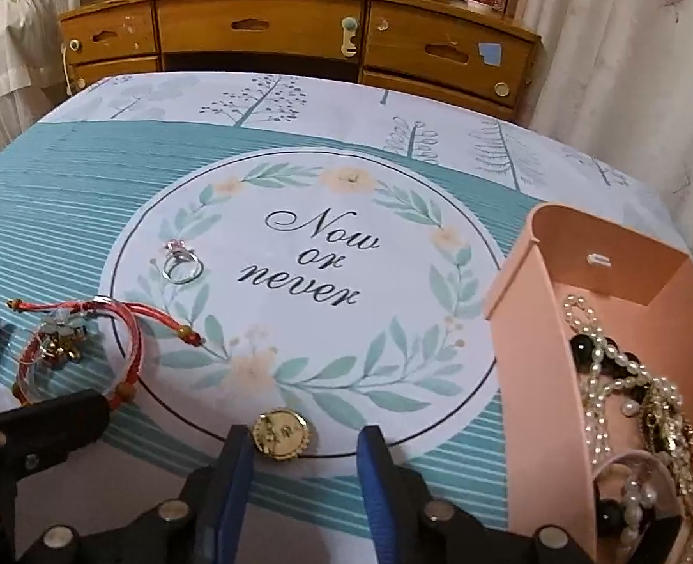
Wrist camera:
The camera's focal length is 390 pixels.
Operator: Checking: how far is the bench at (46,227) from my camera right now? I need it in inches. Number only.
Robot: 7.2
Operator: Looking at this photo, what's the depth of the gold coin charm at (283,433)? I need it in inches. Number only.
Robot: 4.8
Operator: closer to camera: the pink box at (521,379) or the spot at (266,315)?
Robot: pink box at (521,379)
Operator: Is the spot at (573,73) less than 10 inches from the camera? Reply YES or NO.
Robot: NO
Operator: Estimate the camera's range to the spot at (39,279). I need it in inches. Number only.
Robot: 6.2
